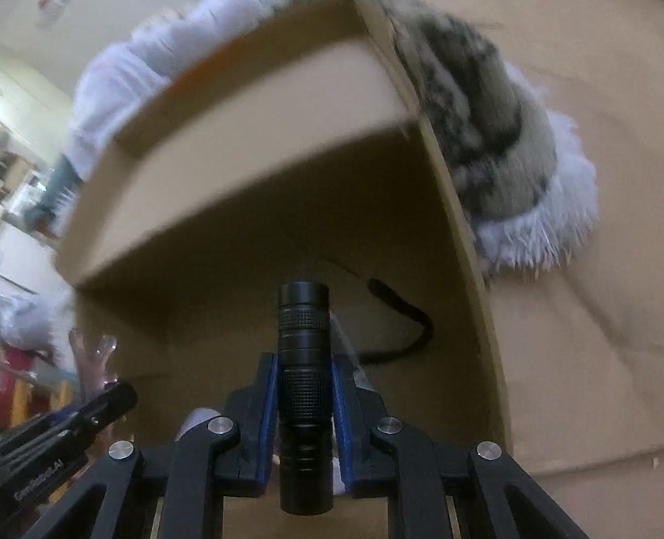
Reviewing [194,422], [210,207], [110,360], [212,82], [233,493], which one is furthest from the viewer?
[212,82]

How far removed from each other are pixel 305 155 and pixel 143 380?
0.250 m

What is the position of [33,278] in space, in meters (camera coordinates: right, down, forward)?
(-2.339, 0.042, 1.765)

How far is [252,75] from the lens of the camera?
0.253 m

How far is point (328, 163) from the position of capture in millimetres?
141

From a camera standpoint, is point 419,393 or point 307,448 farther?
point 419,393

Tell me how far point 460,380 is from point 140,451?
0.607 ft

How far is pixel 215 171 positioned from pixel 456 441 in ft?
0.728

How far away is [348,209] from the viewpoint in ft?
0.650

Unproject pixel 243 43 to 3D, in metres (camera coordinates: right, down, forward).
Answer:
(-0.074, -0.202, 0.231)

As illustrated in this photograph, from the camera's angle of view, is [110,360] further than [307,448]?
Yes

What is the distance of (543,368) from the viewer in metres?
0.176

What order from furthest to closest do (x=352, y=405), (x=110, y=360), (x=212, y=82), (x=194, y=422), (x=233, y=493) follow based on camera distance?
(x=212, y=82) → (x=194, y=422) → (x=110, y=360) → (x=352, y=405) → (x=233, y=493)

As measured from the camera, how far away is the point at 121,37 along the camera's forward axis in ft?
3.367

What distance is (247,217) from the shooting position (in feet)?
0.578

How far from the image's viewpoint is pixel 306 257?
0.245m

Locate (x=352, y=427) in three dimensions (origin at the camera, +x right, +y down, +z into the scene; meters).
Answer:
(0.006, 0.042, 0.081)

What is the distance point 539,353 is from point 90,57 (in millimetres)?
1935

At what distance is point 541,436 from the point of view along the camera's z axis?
0.510ft

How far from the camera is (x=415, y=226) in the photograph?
21.6 cm

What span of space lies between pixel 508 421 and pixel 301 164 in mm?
133

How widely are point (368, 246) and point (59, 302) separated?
1.539 ft
